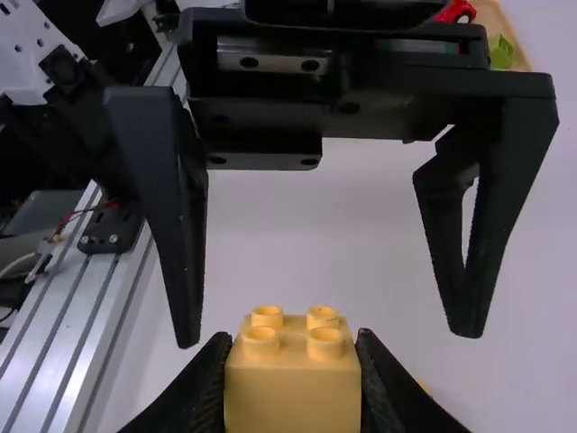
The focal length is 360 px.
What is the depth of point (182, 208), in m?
0.10
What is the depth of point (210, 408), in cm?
7.3
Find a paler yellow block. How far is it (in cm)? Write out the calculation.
Pixel: (291, 367)
Edge pixels: (225, 369), (360, 369)
Size in pixels = 360 - 225 = 135 px
True size ~ 3.0 cm
Depth = focal length * true size / size in pixels = 360 * 3.0 / 135 = 8.0 cm
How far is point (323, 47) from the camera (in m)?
0.11
